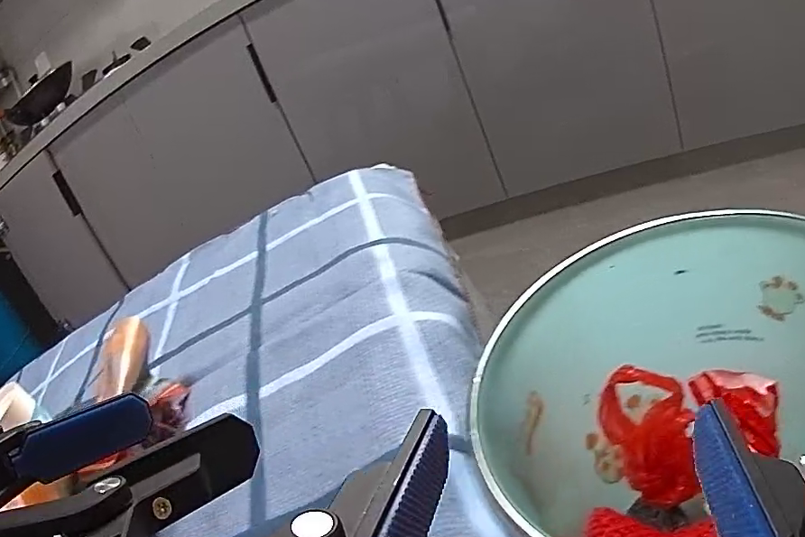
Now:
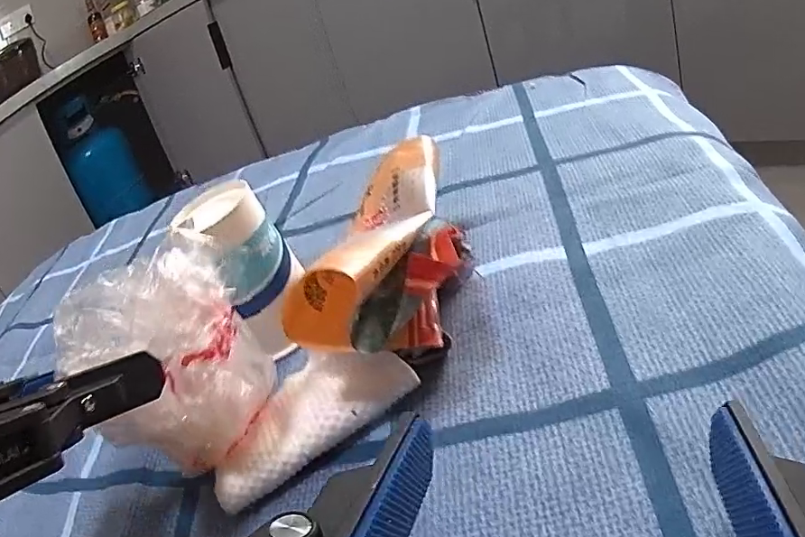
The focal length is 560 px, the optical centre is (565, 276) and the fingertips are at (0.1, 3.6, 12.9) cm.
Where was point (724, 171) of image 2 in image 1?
[385, 283]
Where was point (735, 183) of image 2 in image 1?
[391, 295]
